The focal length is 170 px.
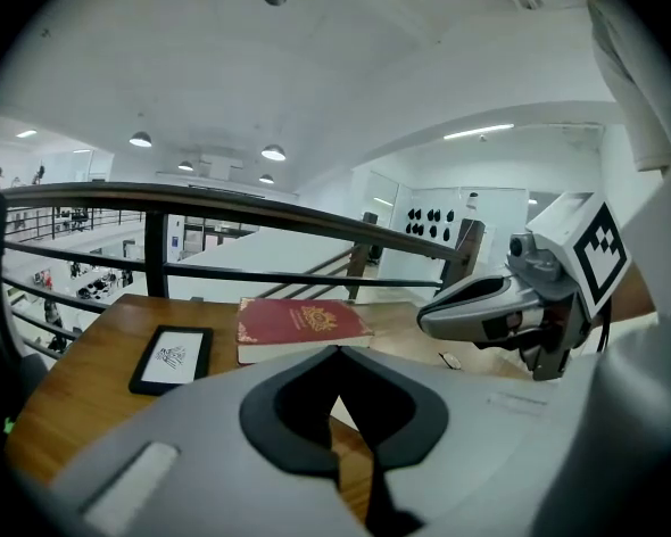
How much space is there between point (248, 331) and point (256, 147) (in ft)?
16.835

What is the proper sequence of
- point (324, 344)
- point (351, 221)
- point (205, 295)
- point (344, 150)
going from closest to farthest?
1. point (324, 344)
2. point (351, 221)
3. point (205, 295)
4. point (344, 150)

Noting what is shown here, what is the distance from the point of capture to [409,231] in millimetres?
3877

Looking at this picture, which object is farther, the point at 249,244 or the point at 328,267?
the point at 328,267

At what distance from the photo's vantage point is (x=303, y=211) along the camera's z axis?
1.606 feet

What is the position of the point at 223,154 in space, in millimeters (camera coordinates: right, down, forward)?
(-3286, -3337, 3937)

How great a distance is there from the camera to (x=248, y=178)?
15.805ft

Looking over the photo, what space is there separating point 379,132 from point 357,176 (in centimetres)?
116.4

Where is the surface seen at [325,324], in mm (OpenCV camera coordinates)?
(-20, 118, 348)

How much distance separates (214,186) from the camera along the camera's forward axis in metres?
4.482

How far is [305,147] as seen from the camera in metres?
3.641

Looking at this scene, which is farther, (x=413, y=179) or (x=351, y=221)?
(x=413, y=179)

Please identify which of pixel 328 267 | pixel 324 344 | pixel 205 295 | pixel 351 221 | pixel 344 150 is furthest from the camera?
pixel 344 150

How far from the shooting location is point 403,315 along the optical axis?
58.0 centimetres

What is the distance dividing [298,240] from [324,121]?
267.2cm

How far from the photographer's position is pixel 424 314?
0.474 feet

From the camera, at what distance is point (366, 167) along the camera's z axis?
10.104 ft

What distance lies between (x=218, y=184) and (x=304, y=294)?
502.1 centimetres

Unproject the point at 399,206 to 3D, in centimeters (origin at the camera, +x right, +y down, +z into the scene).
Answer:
(152.3, -147.4, 379.3)

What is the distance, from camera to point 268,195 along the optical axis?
17.225ft

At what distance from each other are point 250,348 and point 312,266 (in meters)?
1.936

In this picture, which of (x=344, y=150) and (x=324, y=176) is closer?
(x=344, y=150)

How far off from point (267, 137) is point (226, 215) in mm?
4367
